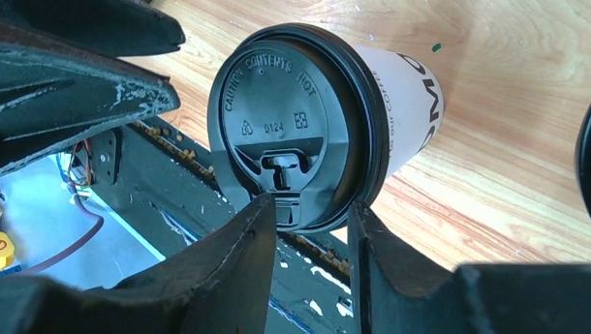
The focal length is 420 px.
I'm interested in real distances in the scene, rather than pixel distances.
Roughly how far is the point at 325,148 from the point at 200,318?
3.65 inches

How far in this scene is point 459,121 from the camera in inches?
9.30

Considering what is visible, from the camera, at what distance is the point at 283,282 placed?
1.202ft

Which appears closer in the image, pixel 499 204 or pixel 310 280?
pixel 499 204

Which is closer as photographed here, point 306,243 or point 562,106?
point 562,106

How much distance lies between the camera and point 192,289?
6.8cm

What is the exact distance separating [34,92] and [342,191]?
0.110 meters

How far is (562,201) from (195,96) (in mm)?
300

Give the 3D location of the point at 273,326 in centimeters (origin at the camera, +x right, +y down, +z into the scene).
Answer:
(-1.9, 14.4, 38.3)

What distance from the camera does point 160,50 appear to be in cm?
18.2

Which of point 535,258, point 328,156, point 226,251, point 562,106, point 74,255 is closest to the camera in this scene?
point 226,251

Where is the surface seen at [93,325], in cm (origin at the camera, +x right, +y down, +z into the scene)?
(-2.0, 1.6, 4.4)

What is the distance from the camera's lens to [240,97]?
0.572ft

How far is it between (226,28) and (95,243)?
387 millimetres

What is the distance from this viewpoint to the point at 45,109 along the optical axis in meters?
0.154

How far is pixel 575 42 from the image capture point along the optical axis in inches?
7.50

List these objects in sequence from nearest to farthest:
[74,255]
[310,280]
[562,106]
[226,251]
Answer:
1. [226,251]
2. [562,106]
3. [310,280]
4. [74,255]

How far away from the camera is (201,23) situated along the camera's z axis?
354 mm

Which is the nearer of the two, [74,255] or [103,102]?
[103,102]

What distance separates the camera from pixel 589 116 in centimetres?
10.5

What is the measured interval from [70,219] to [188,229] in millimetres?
273

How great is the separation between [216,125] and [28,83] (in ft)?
0.229

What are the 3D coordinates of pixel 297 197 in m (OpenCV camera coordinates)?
(0.001, 0.012, 0.163)
